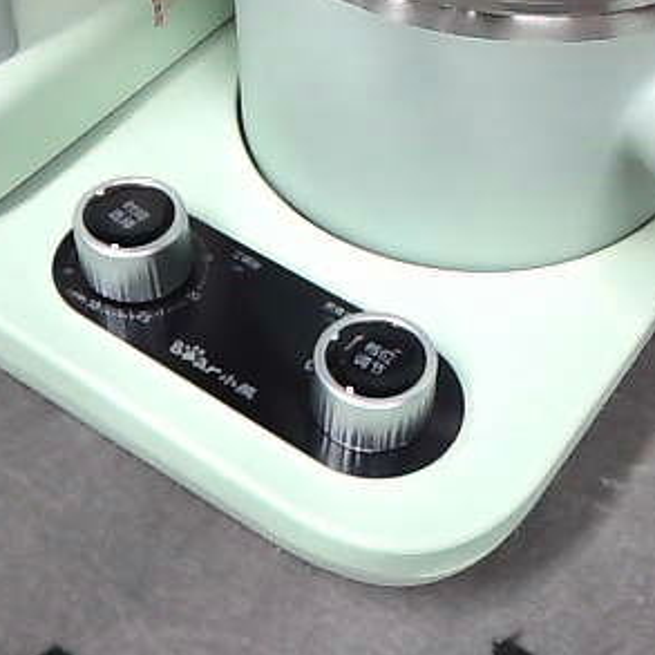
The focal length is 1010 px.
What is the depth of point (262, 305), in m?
0.30
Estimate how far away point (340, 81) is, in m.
0.27
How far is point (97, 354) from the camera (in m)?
0.29
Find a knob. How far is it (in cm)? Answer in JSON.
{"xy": [376, 363], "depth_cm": 26.4}
